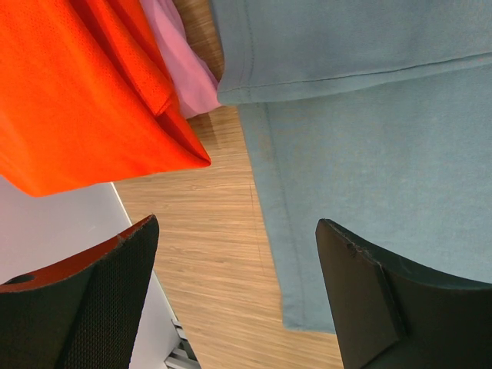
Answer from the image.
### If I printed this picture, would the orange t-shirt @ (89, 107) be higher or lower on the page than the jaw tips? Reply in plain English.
In the picture, the orange t-shirt @ (89, 107) appears higher than the jaw tips.

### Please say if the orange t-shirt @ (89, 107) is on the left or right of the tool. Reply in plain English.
The orange t-shirt @ (89, 107) is positioned to the gripper's left.

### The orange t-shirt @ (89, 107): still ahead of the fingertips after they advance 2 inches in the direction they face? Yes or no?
yes

